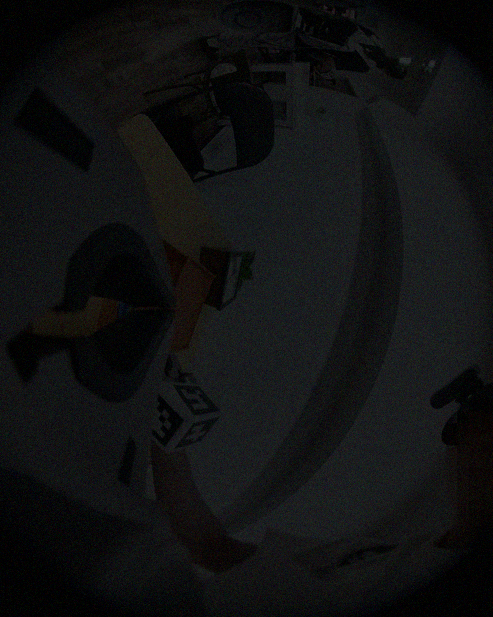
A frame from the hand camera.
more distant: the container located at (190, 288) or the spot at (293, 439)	the spot at (293, 439)
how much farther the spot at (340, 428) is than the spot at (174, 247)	6.9 inches
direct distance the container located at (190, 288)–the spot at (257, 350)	17.0 inches
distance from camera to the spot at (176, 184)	10.6 inches
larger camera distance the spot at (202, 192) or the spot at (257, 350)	the spot at (202, 192)
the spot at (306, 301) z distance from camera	25.1 inches
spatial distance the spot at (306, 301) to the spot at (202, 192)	38.2 inches
